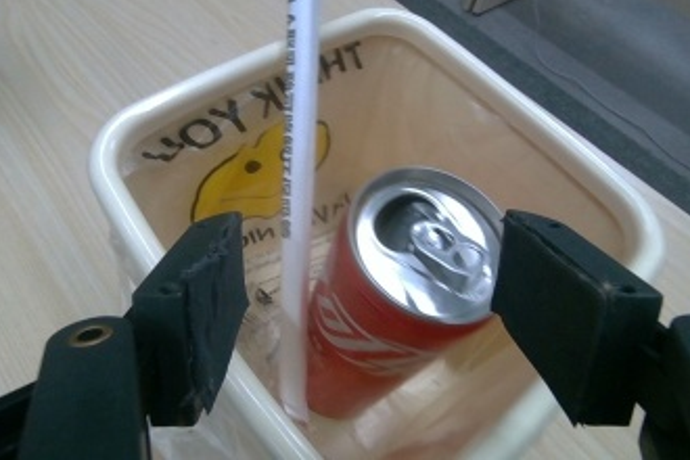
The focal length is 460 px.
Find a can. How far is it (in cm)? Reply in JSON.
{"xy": [402, 291], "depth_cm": 12.9}
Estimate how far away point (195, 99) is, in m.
0.169
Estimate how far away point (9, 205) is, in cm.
29.1
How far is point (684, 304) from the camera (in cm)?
32.1
